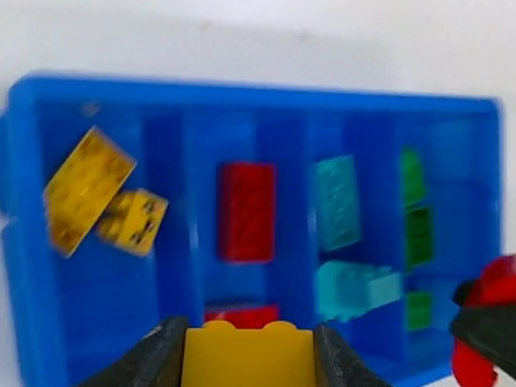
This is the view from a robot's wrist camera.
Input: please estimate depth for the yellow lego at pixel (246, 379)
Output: About 13.2 centimetres
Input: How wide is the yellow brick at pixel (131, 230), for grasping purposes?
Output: About 3.1 centimetres
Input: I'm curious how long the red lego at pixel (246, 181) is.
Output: About 6.3 centimetres
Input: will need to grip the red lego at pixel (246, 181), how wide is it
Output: About 3.8 centimetres
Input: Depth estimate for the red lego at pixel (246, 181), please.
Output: About 36.2 centimetres
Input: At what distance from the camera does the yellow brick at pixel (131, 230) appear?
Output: About 31.1 centimetres
